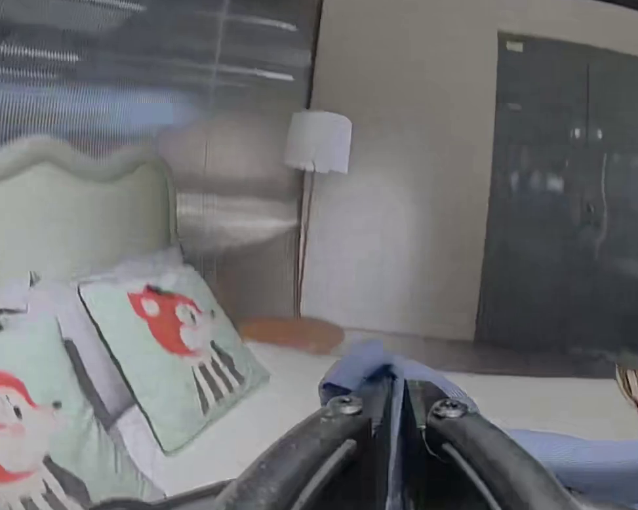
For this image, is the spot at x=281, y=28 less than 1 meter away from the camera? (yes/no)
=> no
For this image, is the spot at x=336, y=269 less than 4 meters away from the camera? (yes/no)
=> yes
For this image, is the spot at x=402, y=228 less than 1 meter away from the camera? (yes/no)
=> no
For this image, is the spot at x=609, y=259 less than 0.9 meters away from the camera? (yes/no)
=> no
